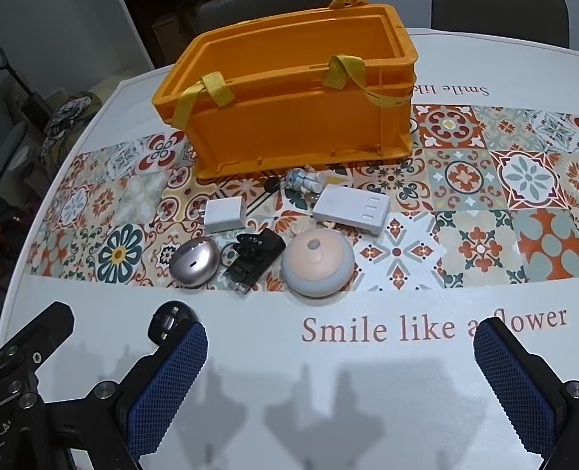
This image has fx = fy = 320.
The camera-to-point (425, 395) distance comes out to 9.6 inches.
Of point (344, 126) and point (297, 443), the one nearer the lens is point (297, 443).
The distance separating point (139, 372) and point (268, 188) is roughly 13.4 inches.
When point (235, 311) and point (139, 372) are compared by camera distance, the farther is point (235, 311).
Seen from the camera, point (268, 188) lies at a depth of 16.0 inches.
